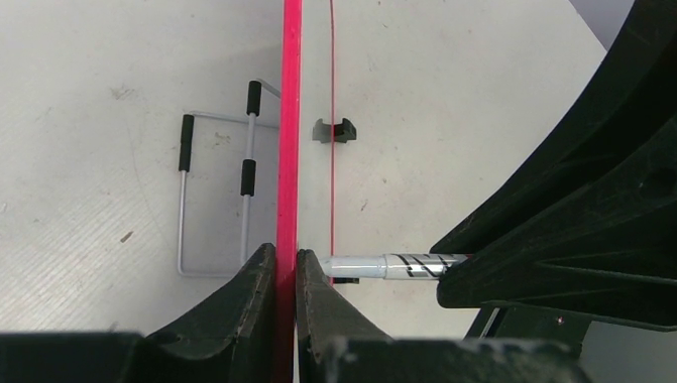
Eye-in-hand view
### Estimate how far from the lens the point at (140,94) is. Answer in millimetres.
About 387 mm.

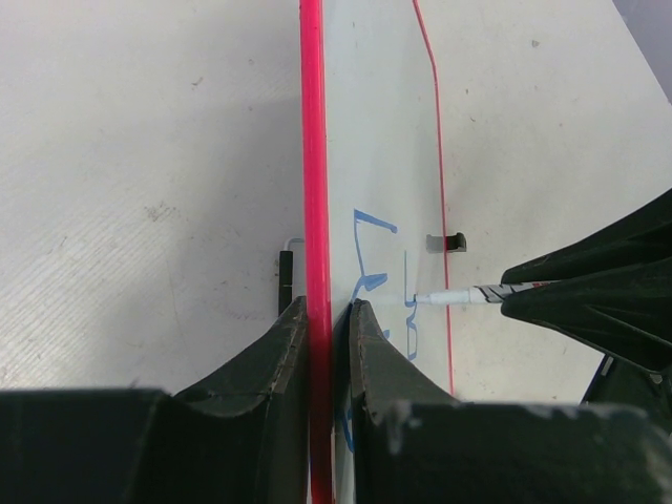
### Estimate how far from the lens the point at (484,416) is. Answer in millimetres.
About 32 mm.

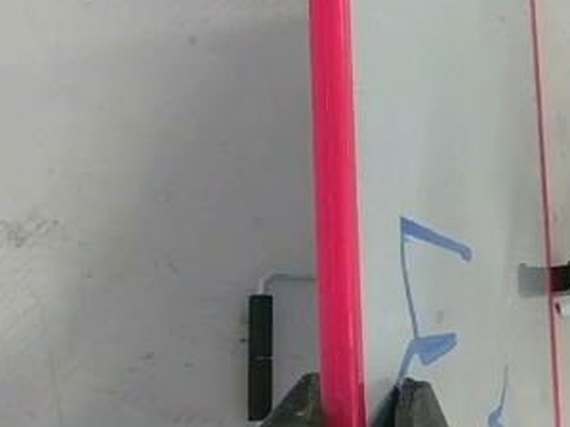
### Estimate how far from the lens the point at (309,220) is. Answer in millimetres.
About 376 mm.

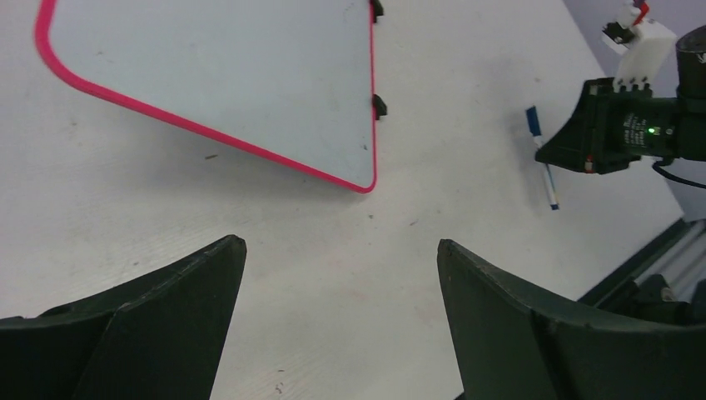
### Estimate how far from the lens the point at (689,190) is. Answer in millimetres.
About 642 mm.

